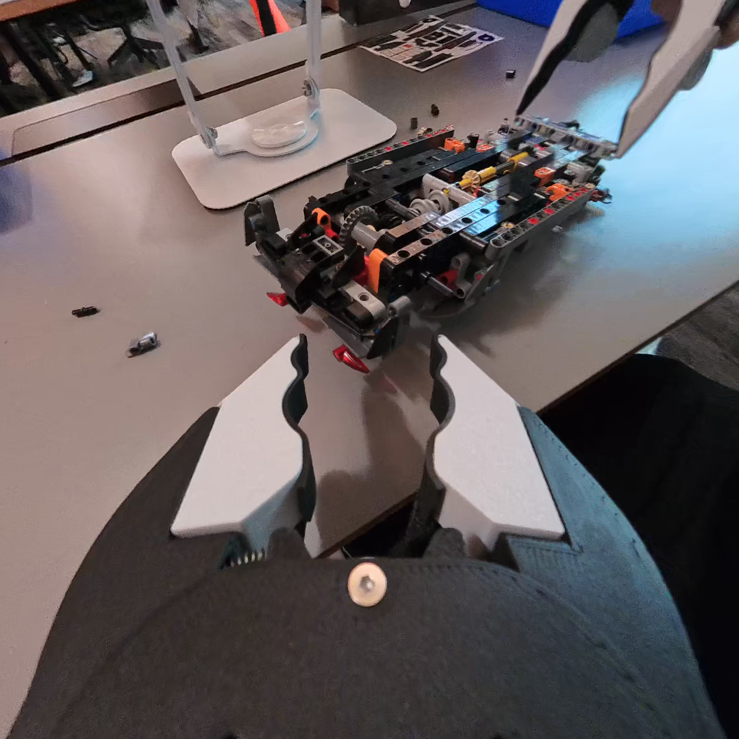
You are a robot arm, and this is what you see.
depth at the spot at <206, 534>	6.0 cm
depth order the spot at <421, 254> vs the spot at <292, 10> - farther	The spot at <292, 10>
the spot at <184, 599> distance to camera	4.8 cm
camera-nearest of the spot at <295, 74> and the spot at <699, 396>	The spot at <699, 396>
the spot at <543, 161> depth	21.5 cm
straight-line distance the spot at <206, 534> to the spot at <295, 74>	60.6 cm
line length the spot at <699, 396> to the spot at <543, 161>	25.0 cm
